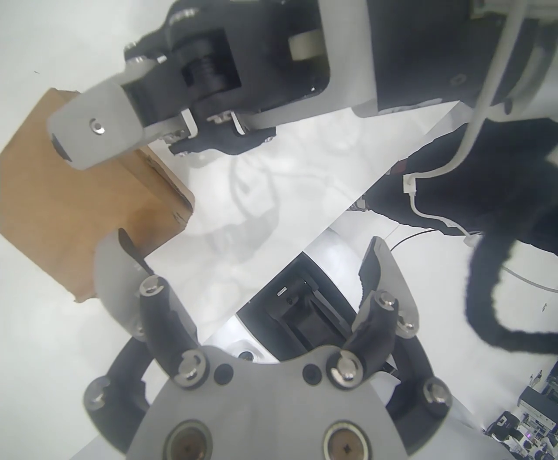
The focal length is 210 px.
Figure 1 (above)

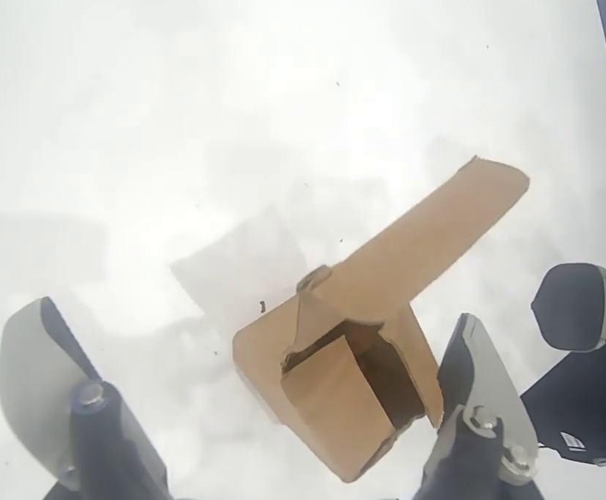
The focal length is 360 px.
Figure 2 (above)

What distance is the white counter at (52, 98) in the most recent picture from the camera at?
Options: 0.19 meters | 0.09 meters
0.19 meters
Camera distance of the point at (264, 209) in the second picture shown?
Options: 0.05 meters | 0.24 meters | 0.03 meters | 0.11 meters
0.24 meters
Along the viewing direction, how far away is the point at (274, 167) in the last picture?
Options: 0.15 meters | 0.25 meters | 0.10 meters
0.25 meters
